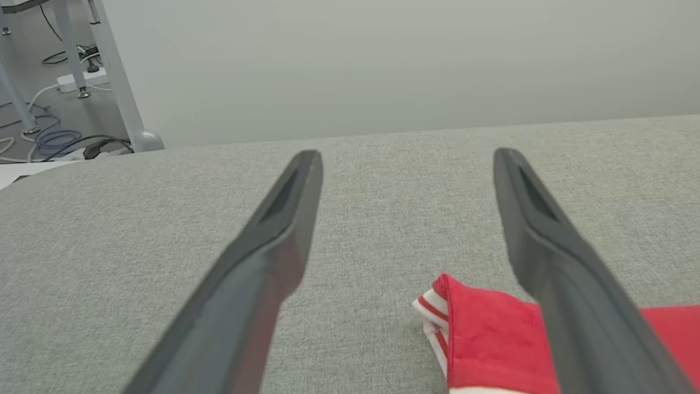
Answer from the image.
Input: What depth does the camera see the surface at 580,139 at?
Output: 41.1 cm
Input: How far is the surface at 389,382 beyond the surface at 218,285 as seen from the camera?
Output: 16.2 cm
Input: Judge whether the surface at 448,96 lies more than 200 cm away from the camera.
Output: No
